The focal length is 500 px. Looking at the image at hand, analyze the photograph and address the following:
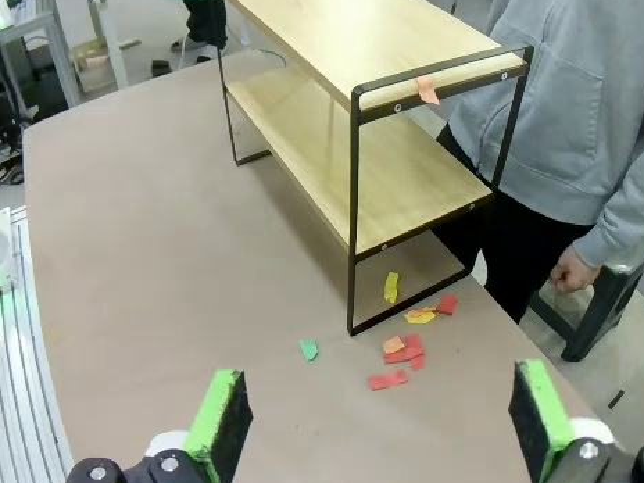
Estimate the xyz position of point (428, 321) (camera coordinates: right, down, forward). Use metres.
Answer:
(0.141, 0.107, 0.654)

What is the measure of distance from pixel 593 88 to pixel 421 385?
43.9cm

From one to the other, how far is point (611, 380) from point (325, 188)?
4.386 ft

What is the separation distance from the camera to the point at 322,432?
561 millimetres

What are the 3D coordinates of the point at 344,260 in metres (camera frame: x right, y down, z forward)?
(0.033, 0.027, 0.728)

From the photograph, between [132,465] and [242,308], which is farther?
[242,308]

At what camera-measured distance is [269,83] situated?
0.75m

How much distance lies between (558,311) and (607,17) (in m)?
1.21

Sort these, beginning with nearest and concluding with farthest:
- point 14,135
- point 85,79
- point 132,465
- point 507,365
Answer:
1. point 132,465
2. point 507,365
3. point 14,135
4. point 85,79

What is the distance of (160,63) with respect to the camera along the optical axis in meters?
2.71

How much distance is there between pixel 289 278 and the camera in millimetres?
711

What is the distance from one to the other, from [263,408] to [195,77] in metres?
0.80

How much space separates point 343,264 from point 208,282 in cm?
19.6

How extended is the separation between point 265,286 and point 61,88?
2.25 m

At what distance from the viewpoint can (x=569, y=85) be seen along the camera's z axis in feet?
1.89

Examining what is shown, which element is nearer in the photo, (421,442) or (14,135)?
(421,442)

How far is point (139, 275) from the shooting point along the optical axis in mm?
718

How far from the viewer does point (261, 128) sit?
0.68 meters

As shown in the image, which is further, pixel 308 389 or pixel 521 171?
pixel 521 171

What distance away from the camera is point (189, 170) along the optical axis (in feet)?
2.86

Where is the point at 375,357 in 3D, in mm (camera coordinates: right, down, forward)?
(67, 148, 622)

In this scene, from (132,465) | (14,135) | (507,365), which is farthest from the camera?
(14,135)

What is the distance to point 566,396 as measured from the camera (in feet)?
1.84
